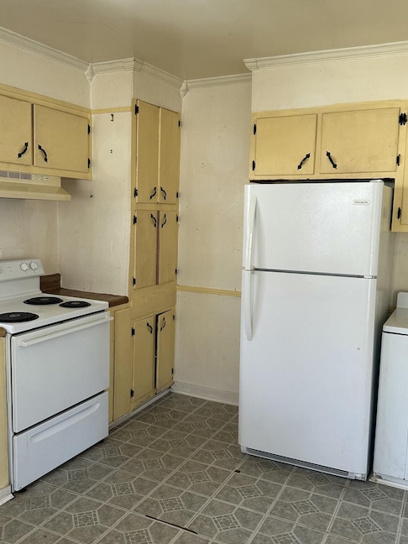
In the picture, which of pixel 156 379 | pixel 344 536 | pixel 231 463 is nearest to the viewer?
pixel 344 536

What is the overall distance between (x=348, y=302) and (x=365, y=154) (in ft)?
3.04

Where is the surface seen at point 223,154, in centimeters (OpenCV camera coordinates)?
(15, -87, 367)

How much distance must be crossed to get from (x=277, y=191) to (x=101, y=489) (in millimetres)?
1836

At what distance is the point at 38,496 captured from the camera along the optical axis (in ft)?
8.26

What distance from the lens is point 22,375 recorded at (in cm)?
245

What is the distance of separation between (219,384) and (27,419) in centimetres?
167

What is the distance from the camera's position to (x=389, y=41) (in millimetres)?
2742

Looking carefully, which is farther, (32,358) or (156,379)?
(156,379)

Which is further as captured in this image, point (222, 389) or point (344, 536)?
point (222, 389)

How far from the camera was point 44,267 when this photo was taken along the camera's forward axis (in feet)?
11.4

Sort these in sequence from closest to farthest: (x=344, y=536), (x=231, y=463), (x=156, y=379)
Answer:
1. (x=344, y=536)
2. (x=231, y=463)
3. (x=156, y=379)

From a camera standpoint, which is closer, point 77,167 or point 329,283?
point 329,283

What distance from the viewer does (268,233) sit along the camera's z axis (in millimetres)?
2765

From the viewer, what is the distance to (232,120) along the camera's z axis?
3.61 m

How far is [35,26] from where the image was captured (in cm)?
264

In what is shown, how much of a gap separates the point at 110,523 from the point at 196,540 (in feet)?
1.36

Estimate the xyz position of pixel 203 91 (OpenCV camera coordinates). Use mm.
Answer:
(-2, -1349, 3700)

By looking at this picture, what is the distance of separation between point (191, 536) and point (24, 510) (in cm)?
82

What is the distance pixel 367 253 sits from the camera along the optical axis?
253 cm

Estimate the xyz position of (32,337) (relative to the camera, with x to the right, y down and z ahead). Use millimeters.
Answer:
(-846, 325, 2458)

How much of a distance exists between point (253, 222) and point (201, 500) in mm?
1483

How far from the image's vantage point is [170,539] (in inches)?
87.3
